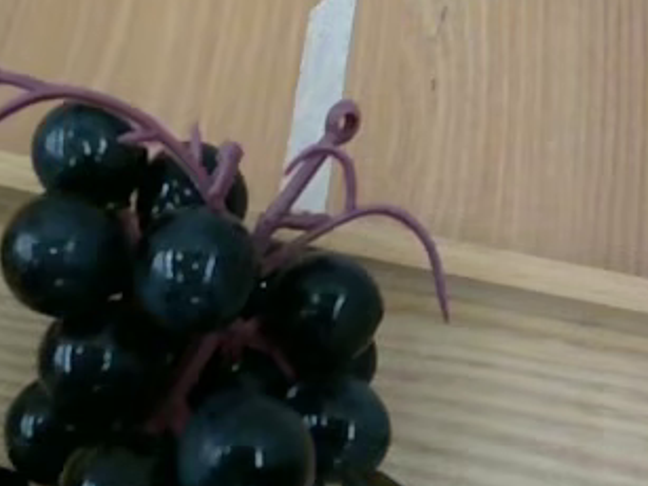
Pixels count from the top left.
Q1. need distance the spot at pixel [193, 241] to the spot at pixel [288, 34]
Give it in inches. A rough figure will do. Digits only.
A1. 4

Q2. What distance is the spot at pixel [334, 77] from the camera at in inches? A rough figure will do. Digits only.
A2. 9

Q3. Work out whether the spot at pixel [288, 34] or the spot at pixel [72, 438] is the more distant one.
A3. spot at pixel [288, 34]

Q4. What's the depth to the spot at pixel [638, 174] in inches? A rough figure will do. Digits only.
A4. 9

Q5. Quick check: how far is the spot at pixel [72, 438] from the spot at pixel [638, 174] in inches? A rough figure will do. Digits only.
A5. 6

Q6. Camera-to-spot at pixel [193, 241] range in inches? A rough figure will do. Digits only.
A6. 5

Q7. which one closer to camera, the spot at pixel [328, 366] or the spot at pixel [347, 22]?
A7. spot at pixel [328, 366]

